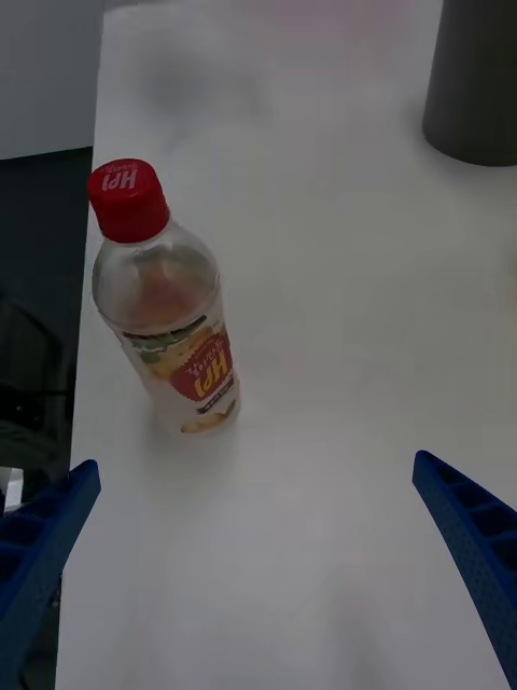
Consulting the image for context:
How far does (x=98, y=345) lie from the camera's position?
0.373 meters

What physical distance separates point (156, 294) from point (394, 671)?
0.814 ft

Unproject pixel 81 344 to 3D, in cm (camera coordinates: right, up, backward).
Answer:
(-15.3, 0.3, -37.5)

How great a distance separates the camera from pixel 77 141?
1.823 metres

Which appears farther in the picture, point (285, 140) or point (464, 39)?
point (285, 140)

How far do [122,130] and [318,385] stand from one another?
1.504 feet

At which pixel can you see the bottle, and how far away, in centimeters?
[162, 307], 20.3 centimeters

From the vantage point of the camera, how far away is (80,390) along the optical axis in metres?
0.349

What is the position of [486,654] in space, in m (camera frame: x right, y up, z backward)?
(0.135, -0.179, -0.244)

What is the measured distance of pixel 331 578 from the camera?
266 mm

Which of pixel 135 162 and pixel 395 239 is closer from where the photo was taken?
pixel 135 162

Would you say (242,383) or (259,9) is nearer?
(242,383)

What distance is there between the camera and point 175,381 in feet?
0.822

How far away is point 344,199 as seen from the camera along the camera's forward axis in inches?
18.76

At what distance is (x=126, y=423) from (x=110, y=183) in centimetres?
20.7

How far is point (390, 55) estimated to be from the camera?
66.5cm

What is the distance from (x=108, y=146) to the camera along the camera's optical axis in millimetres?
552

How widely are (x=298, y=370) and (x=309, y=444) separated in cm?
6.5
